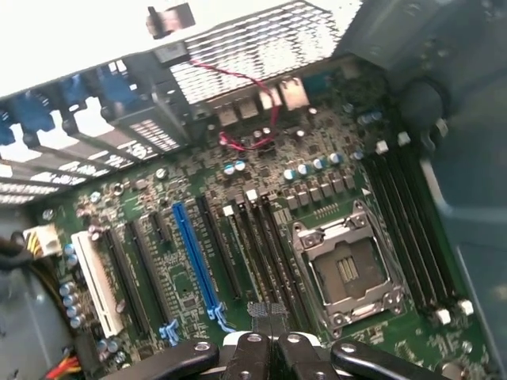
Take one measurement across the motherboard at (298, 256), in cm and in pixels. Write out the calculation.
Actual size: about 31.8 cm
Edges: (82, 331), (435, 210)
Apparent size = sqrt((435 - 82)^2 + (331 - 210)^2) = 373 px
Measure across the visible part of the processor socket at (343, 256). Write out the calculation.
Actual size: about 8.4 cm
Edges: (330, 222), (366, 315)
Apparent size = sqrt((366 - 330)^2 + (315 - 222)^2) = 100 px
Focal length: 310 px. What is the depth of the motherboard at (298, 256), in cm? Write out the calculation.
Depth = focal length * actual size / apparent size = 310 * 31.8 / 373 = 26.4 cm
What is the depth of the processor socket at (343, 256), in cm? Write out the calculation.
Depth = focal length * actual size / apparent size = 310 * 8.4 / 100 = 26.0 cm
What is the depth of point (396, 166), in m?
0.269
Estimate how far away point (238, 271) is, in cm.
26.4
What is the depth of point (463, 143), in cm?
21.9
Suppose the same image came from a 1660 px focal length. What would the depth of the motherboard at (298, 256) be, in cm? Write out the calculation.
Depth = focal length * actual size / apparent size = 1660 * 31.8 / 373 = 141.5 cm
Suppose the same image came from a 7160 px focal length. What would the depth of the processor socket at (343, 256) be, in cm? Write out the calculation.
Depth = focal length * actual size / apparent size = 7160 * 8.4 / 100 = 601.4 cm
